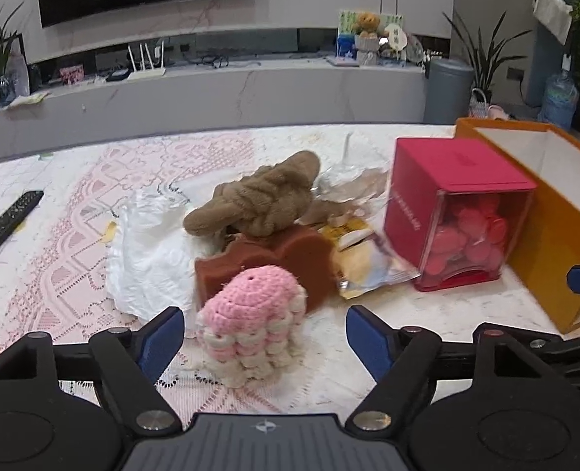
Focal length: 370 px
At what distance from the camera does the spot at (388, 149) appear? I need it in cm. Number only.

62.4

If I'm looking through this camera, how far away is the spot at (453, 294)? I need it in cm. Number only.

35.3

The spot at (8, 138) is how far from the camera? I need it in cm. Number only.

157.4

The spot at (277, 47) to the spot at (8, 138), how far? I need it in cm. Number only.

160.9

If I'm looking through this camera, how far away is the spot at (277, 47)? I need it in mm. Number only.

1848

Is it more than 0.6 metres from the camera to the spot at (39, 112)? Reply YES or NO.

YES

